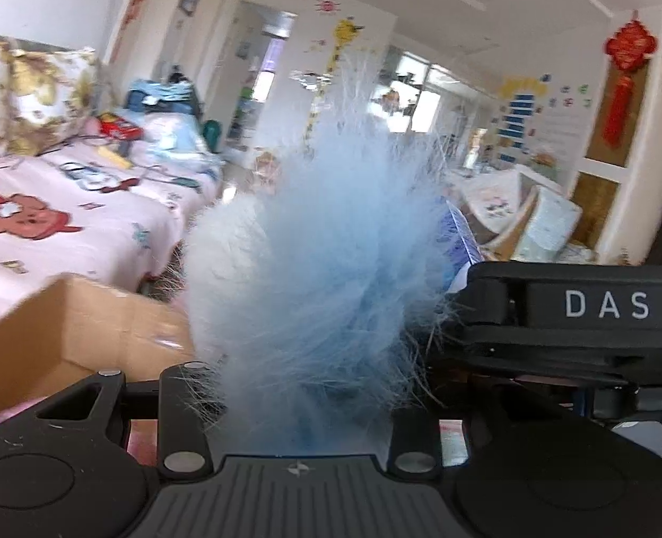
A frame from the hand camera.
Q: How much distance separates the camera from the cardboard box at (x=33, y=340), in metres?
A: About 0.219 metres from the camera.
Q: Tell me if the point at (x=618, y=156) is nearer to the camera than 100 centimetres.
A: Nope
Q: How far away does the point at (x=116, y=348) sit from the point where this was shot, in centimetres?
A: Estimated at 28.9 centimetres.
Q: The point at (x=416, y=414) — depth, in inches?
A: The camera is 3.1 inches from the point at (x=416, y=414).
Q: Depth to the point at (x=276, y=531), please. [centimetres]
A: About 4.6 centimetres.
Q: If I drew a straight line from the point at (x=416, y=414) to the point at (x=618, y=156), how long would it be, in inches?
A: Somewhere around 86.0 inches.
